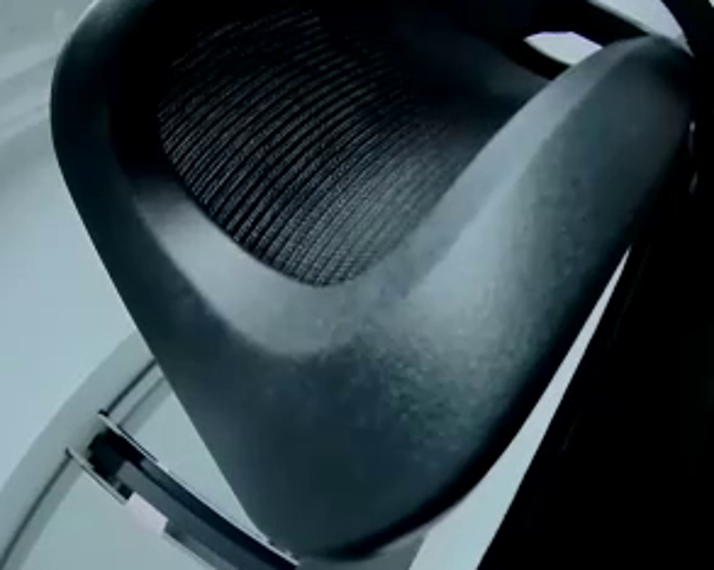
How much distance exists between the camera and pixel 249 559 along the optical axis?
1012mm

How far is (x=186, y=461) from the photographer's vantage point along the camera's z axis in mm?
1157

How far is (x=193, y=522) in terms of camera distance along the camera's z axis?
3.480ft

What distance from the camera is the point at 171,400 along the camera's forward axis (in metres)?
1.267

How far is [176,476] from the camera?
3.688ft

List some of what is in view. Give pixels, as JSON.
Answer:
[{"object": "backrest", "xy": [364, 283]}]

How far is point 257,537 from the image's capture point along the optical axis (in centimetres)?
104.5
